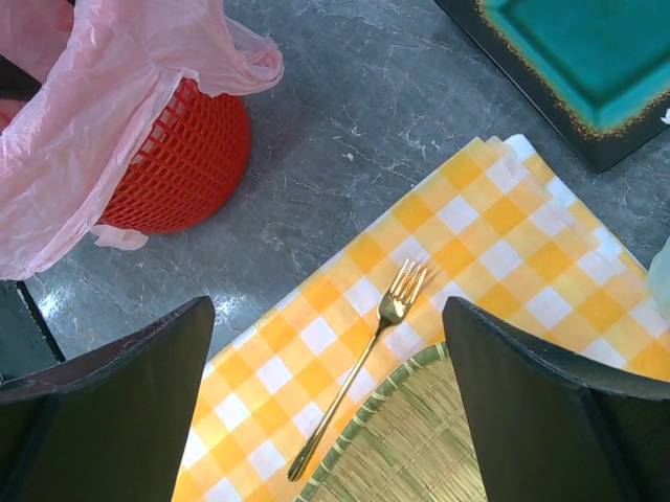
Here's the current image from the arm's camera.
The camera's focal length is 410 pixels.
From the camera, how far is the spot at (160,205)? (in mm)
313 millimeters from the camera.
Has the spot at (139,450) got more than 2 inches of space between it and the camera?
Yes.
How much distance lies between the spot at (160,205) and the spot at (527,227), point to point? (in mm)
Somewhere around 289 millimeters.
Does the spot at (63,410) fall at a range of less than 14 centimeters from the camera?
Yes.
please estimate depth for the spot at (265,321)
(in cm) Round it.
About 36 centimeters.
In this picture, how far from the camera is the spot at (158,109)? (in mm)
Close to 206 millimeters.
